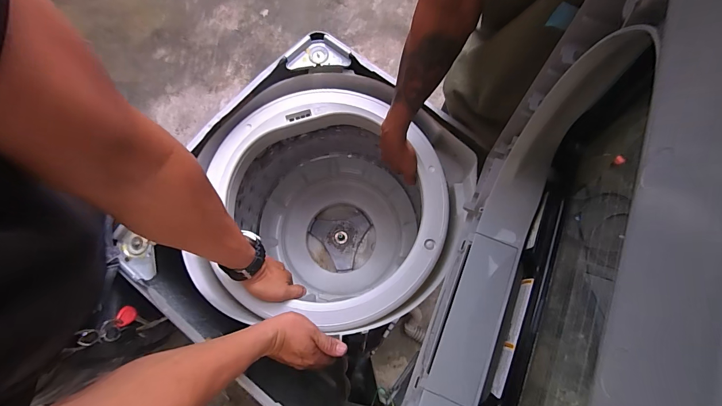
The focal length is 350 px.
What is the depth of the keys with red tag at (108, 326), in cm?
50.6
